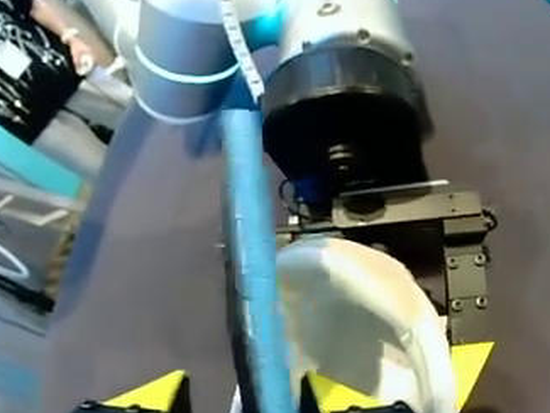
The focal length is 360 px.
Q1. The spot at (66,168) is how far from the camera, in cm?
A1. 117.3 cm, roughly.

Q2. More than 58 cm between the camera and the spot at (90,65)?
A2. Yep

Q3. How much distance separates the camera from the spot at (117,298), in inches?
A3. 12.6 in or so.

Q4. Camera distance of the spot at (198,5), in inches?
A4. About 8.5 in.

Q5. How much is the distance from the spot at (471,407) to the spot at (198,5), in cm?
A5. Roughly 29.6 cm in a straight line.

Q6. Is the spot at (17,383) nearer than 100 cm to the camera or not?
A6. Yep

